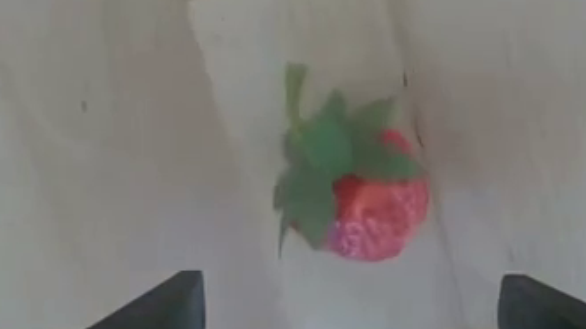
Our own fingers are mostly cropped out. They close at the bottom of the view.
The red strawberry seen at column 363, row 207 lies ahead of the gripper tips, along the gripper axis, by 0.016 meters.
